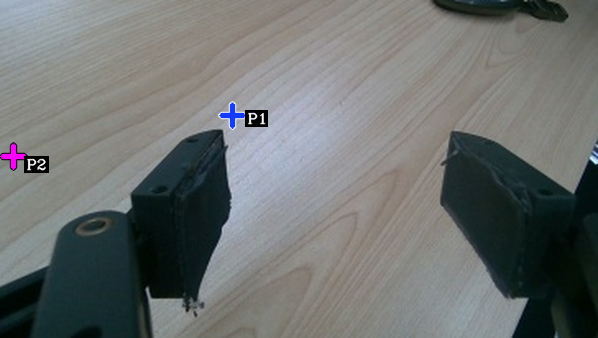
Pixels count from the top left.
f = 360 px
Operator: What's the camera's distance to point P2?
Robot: 16.6cm
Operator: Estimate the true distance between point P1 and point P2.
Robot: 10.2cm
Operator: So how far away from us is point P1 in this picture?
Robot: 20.2cm
